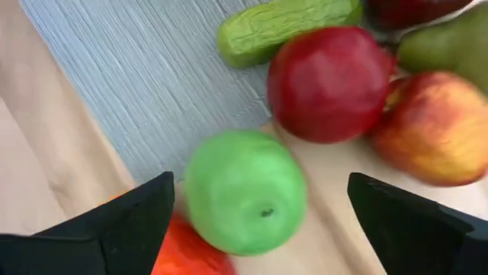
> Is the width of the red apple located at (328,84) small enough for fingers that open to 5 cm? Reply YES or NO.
NO
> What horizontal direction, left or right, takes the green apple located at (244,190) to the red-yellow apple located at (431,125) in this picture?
right
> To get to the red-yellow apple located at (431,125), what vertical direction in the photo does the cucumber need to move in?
down
